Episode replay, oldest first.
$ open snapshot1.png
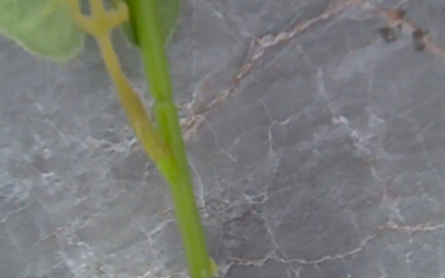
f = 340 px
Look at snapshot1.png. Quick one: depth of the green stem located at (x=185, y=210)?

~3.7 inches

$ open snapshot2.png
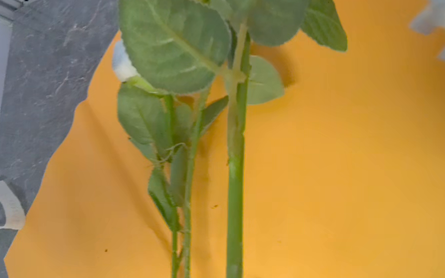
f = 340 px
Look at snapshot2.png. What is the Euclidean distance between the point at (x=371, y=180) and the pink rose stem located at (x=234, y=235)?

~6.0 inches

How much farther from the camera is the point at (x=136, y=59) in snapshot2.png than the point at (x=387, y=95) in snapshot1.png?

0.8 inches

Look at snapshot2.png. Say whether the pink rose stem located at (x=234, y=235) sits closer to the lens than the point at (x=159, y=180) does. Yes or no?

Yes

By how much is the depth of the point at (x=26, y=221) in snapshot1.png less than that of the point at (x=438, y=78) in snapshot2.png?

4.0 inches

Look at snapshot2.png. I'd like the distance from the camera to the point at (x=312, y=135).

~9.5 inches

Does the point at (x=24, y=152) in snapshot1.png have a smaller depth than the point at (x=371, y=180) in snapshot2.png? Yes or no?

Yes

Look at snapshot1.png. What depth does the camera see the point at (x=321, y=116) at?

~3.6 inches

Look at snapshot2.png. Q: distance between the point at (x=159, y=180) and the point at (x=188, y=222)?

~1.7 inches

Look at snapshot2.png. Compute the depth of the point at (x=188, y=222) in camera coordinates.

~11.4 inches

